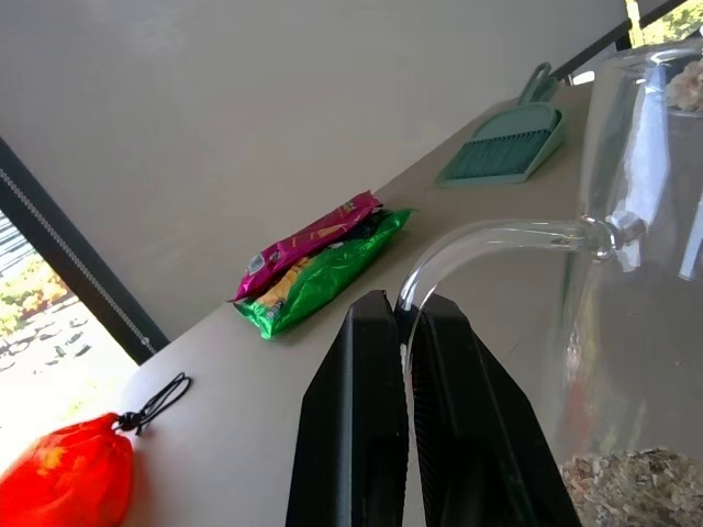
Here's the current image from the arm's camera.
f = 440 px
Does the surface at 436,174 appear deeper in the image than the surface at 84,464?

yes

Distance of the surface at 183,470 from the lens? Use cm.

31.8

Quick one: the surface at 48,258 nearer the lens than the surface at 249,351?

no

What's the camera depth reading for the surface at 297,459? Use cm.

6.1

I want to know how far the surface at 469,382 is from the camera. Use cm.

6.6

